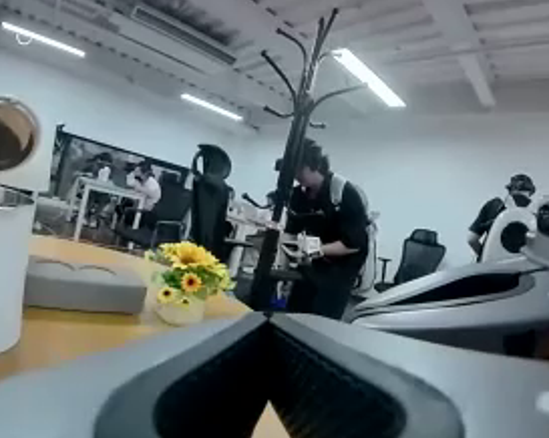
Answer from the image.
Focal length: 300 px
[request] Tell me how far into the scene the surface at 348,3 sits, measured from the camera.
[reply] Estimated at 233.0 centimetres.
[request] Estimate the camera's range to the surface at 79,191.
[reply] 394.0 centimetres or so.
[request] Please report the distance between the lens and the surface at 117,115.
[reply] The surface at 117,115 sits about 445.7 centimetres away.
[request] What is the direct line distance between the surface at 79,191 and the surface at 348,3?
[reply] I get 423.1 centimetres.
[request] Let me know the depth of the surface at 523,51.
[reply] It's 224.5 centimetres away.
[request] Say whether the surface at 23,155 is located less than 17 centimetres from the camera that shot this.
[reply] no
